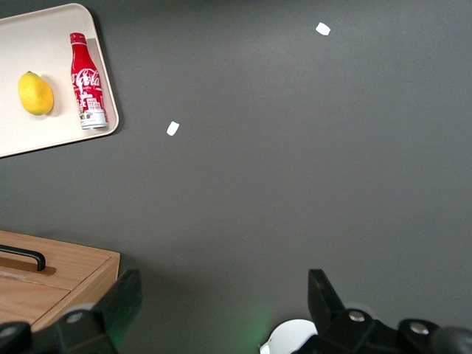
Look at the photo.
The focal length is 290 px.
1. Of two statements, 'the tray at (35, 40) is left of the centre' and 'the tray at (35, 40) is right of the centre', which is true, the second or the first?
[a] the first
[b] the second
a
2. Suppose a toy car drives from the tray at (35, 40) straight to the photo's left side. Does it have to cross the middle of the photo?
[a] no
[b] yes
a
